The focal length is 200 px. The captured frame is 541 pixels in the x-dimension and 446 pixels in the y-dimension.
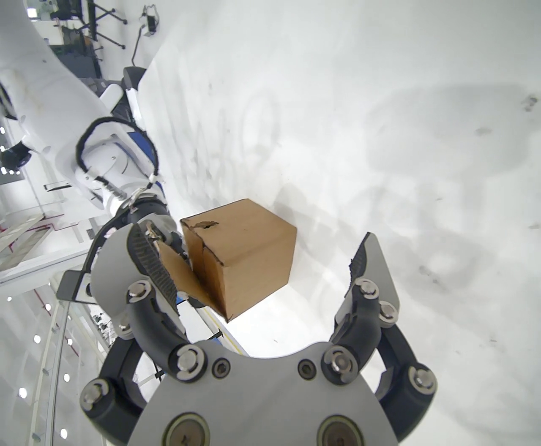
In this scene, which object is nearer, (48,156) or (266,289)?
(266,289)

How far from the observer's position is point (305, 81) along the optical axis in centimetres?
13.6

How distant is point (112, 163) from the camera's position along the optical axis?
0.906 ft

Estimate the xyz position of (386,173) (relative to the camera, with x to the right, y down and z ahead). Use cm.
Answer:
(7.2, -3.2, 11.6)

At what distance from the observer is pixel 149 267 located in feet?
0.287

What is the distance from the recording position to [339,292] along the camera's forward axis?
6.97 inches

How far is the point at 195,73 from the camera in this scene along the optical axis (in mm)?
241

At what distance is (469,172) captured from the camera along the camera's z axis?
0.087m

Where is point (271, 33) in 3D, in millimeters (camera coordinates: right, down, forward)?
(6, -145, 142)

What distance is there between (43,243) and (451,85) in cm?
1020.7

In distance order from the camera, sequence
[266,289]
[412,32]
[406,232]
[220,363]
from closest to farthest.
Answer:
[220,363] → [412,32] → [406,232] → [266,289]

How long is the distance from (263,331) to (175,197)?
365mm

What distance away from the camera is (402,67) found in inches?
3.65

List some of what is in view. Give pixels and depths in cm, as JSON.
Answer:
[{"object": "carton", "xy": [262, 237], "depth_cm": 17.6}]

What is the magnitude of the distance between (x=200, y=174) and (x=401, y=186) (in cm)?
29.0

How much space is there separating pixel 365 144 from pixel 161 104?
0.394 metres

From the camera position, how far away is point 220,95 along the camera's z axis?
0.216 metres

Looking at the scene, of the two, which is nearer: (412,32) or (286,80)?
(412,32)
